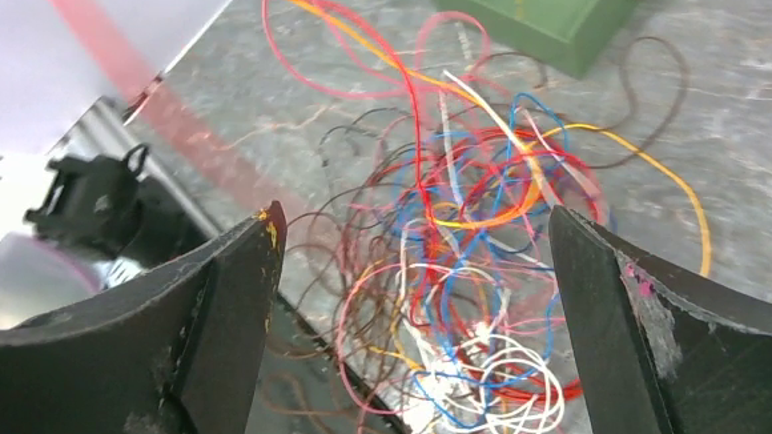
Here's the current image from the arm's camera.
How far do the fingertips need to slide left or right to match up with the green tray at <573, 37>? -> 127 millimeters to the right or so.
